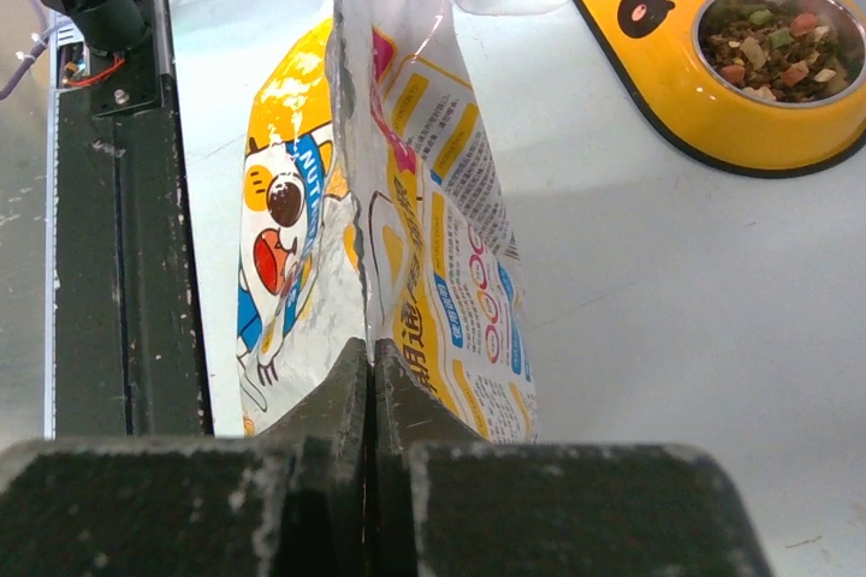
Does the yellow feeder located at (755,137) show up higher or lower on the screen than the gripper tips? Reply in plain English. The yellow feeder located at (755,137) is higher in the image.
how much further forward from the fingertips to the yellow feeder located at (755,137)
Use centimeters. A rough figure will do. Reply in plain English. The along-axis distance from the fingertips to the yellow feeder located at (755,137) works out to 29cm.
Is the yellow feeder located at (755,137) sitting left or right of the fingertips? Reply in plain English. To center on the yellow feeder located at (755,137), the arm must translate right.
